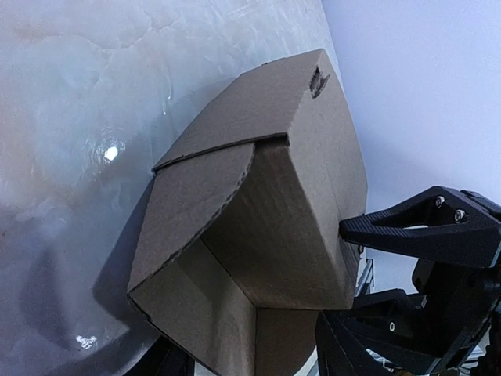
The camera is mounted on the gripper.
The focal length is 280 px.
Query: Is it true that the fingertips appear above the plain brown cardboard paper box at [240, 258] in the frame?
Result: No.
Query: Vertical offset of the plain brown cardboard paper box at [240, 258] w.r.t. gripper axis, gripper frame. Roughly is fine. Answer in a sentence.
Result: The plain brown cardboard paper box is 4 millimetres up.
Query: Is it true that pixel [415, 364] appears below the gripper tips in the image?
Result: Yes.
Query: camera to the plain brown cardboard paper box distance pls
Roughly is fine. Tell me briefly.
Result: 124 millimetres or so.
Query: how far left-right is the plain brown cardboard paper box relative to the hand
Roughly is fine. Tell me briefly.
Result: Roughly 6 millimetres to the left.
